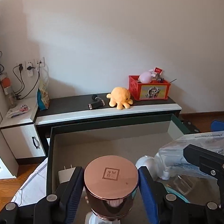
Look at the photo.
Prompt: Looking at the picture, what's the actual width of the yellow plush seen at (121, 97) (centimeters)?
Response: 17.3

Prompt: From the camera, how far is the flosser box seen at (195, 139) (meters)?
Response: 0.141

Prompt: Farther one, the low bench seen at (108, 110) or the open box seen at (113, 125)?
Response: low bench

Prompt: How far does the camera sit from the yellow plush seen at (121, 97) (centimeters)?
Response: 104.3

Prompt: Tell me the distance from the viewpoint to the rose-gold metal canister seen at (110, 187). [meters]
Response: 0.086

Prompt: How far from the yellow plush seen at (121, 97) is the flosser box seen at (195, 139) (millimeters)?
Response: 942

